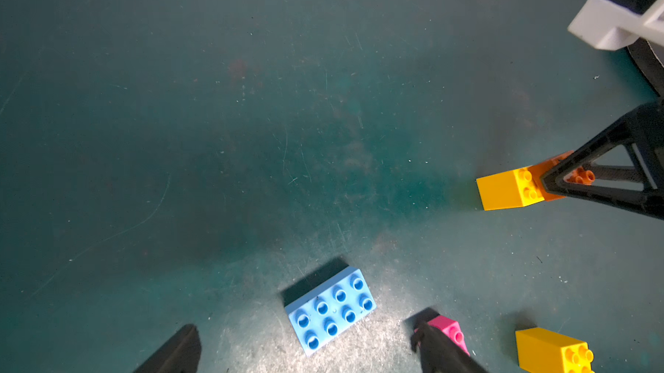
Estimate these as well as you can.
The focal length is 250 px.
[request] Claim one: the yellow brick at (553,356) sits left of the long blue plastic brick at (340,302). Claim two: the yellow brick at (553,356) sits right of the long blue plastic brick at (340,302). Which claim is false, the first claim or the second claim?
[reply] The first claim.
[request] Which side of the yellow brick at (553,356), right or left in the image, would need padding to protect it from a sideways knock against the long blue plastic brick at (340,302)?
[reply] Left.
